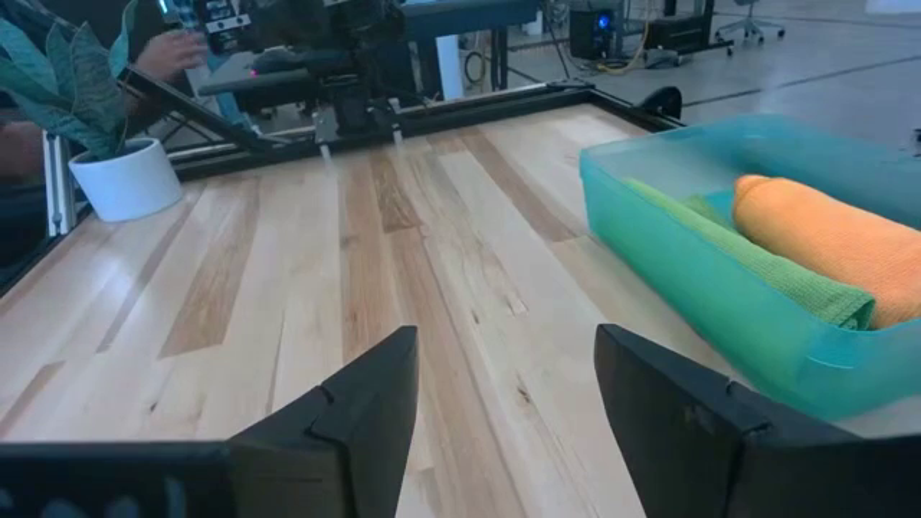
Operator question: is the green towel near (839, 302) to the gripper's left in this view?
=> no
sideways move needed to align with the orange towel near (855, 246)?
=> right: 8.9 inches
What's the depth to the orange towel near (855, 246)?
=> 11.0 inches
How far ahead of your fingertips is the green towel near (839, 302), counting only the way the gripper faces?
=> 4.4 inches
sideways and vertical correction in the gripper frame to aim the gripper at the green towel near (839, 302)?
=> right: 6.9 inches; down: 1.7 inches
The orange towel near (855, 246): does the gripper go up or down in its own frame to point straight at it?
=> down
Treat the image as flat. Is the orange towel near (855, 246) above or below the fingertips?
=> above
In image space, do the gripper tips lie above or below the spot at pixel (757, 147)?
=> below
